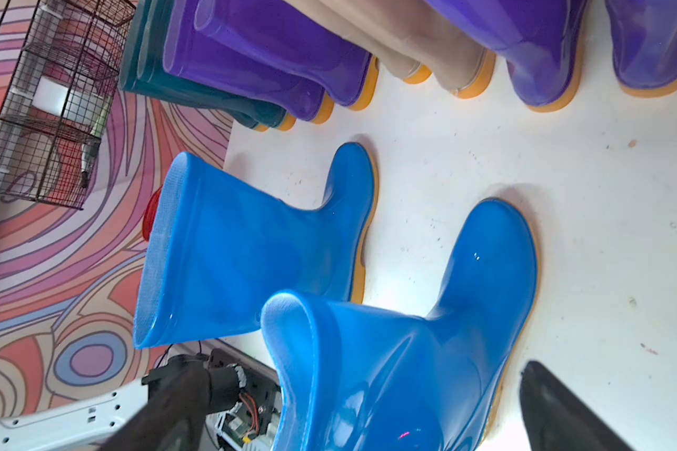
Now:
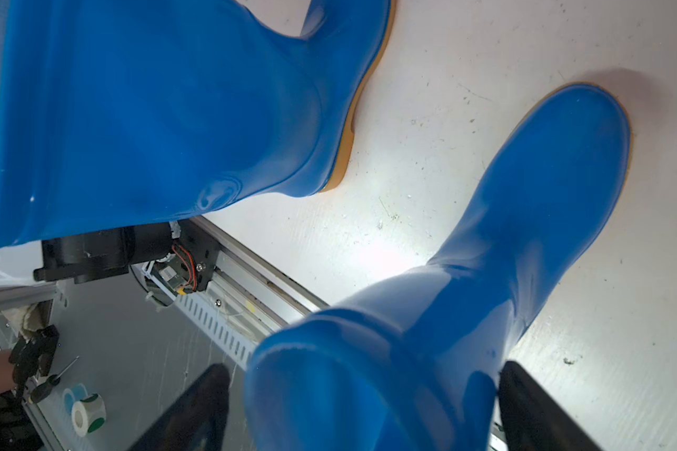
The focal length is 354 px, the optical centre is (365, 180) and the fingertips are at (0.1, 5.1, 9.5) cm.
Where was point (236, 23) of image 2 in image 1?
[274, 209]
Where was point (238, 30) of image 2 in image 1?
[275, 212]
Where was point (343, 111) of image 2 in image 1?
[351, 250]
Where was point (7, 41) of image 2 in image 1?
[170, 238]
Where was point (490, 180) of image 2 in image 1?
[447, 270]
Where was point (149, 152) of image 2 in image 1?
[228, 287]
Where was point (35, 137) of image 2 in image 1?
[176, 281]
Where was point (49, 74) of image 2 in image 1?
[185, 249]
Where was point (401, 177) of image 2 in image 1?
[402, 290]
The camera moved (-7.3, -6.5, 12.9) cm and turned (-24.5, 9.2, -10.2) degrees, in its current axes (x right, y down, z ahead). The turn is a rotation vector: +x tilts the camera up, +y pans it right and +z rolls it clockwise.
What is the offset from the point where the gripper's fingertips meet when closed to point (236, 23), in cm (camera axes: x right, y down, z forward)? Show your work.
Match in image 1: (274, 209)
Lens distortion: small
Corrected for the turn = (274, 209) rotated by (24.5, -9.2, 10.2) degrees = (211, 25)
Disparity in x = 211 - 236 = -25 px
Pixels from centre = 211 - 365 = -154 px
Depth = (focal length × move right - pixels from centre × move ahead) / disparity = (354 × (-7.3) - (-154) × 12.9) / (-25) = (-2584.2 - (-1986.6)) / (-25) = -597.6 / (-25) = 23.9 cm
Right of the camera ≈ -8.7 cm
Down from the camera ≈ -9.9 cm
From the fingertips = (right, down, depth) - fingertips = (-8.7, -9.9, 23.9) - (0.1, 5.1, 9.5) = (-8.8, -15.0, 14.4) cm
If I closed now, would that point be between the fingertips? no
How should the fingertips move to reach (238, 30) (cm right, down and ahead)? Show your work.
Match in image 1: (275, 212)
Lens distortion: small
Corrected for the turn = (275, 212) rotated by (24.5, -9.2, 10.2) degrees = (212, 29)
Disparity in x = 212 - 238 = -26 px
Pixels from centre = 212 - 365 = -153 px
Depth = (focal length × move right - pixels from centre × move ahead) / disparity = (354 × (-7.3) - (-153) × 12.9) / (-26) = (-2584.2 - (-1973.7)) / (-26) = -610.5 / (-26) = 23.5 cm
Right of the camera ≈ -8.4 cm
Down from the camera ≈ -9.3 cm
From the fingertips = (right, down, depth) - fingertips = (-8.4, -9.3, 23.5) - (0.1, 5.1, 9.5) = (-8.5, -14.4, 14.0) cm
If I closed now, would that point be between the fingertips? no
